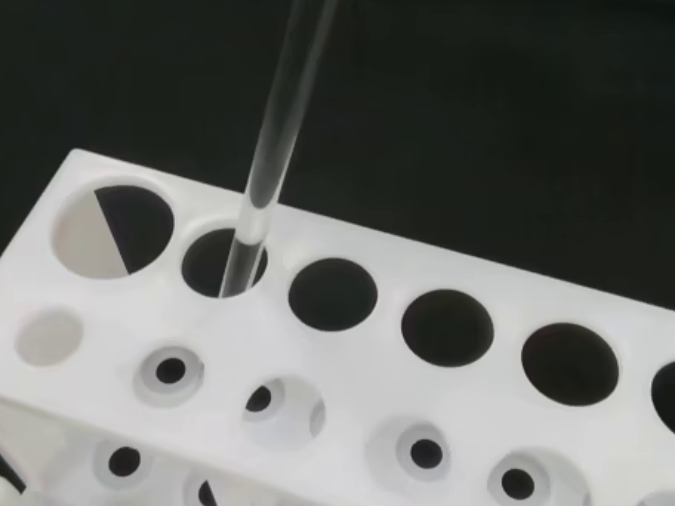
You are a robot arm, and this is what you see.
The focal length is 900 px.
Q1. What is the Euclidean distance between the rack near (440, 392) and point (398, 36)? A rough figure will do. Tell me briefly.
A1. Straight line: 22cm.

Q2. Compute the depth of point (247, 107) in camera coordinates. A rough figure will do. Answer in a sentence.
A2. It's about 36cm away.

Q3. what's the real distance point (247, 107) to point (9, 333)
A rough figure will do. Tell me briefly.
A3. Looks like 18cm.

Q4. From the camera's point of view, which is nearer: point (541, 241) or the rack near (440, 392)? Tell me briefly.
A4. Closer: the rack near (440, 392)

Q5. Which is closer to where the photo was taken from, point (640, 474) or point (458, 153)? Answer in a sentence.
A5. I'd say point (640, 474).

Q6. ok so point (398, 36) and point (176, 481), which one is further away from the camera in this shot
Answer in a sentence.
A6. Point (398, 36) is the more distant one.

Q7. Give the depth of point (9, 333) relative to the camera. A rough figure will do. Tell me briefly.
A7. 21cm from the camera.

